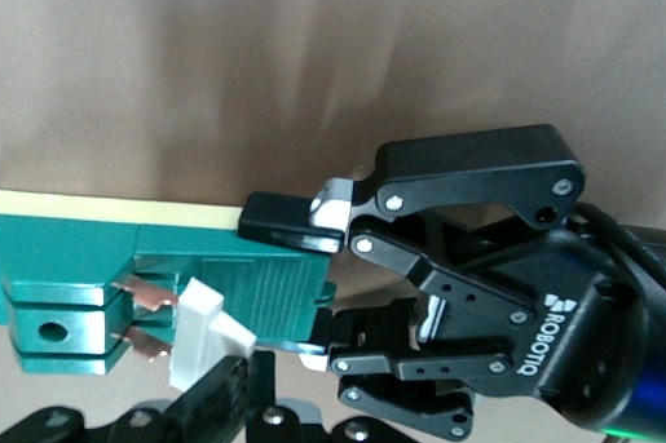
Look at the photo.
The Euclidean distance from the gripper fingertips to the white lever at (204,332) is 2.6 cm.
